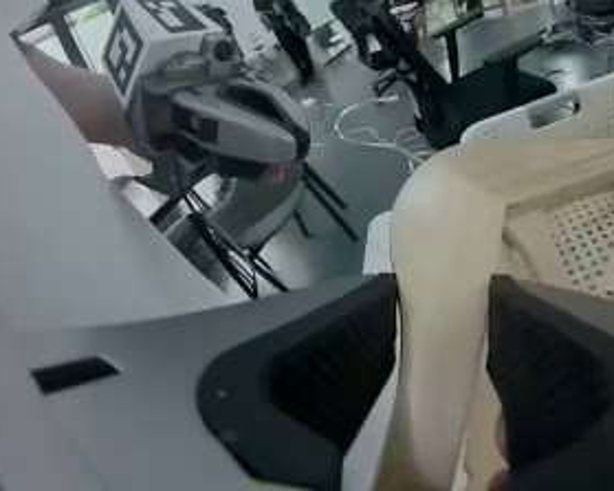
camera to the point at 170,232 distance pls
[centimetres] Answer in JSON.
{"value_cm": 189.6}

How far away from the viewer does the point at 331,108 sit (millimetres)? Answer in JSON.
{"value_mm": 3382}

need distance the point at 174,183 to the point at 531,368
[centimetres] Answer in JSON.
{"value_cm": 30.0}

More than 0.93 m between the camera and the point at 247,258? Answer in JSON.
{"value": true}

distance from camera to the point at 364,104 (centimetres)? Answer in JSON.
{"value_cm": 302.5}

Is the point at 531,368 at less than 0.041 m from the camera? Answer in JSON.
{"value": false}

